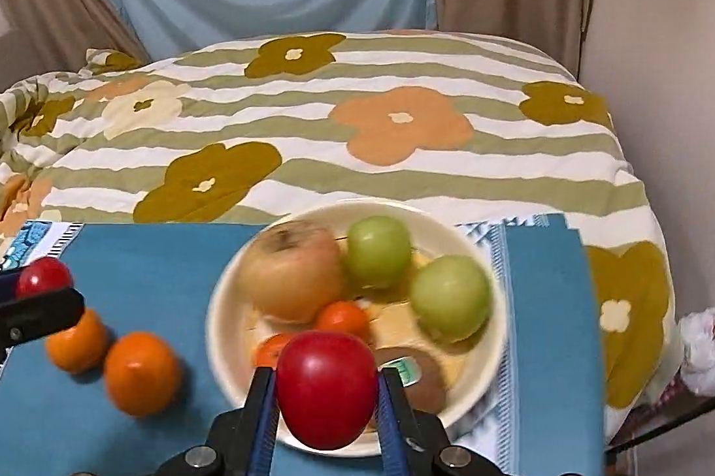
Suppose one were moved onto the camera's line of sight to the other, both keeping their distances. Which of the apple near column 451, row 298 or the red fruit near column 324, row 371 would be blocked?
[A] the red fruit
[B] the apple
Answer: [B] the apple
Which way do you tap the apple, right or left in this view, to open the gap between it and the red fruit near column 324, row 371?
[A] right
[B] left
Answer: [A] right
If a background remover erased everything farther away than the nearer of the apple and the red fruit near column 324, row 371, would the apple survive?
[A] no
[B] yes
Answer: [A] no
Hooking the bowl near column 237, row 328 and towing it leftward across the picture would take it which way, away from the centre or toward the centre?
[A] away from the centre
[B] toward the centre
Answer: [A] away from the centre
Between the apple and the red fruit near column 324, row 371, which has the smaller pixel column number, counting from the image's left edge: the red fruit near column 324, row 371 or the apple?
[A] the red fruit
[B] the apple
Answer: [A] the red fruit
